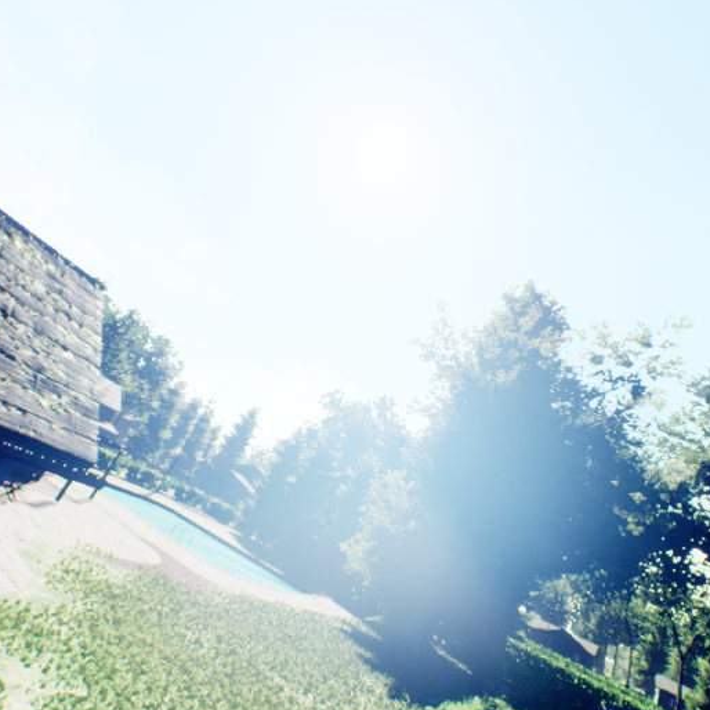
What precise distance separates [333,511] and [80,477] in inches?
1480

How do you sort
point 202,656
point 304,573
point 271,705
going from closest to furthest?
point 271,705 < point 202,656 < point 304,573

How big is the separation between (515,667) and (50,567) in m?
31.6

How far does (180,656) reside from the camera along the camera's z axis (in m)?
9.90

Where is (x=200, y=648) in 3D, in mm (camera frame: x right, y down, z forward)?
(-3927, 7559, 11108)

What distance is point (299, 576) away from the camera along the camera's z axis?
110ft

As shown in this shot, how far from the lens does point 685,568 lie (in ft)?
124

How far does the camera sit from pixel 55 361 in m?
5.33

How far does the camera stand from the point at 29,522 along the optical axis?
49.2 feet

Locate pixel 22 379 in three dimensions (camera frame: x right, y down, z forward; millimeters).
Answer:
(-3500, 275, 4722)

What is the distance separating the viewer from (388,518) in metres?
24.2

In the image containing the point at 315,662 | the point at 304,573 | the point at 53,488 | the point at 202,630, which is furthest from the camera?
the point at 304,573

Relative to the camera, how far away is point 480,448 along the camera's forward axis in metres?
24.6

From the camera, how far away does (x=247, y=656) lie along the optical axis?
472 inches

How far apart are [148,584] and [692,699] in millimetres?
84291

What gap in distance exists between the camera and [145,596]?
12967 mm

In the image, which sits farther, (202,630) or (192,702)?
(202,630)

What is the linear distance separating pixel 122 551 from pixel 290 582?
16.4 m

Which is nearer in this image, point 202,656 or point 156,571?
point 202,656

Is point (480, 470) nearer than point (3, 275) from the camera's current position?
No

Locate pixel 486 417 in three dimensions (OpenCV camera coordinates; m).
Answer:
(7.20, 3.50, 23.75)

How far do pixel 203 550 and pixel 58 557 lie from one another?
80.5ft

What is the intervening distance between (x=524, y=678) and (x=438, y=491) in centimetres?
1714
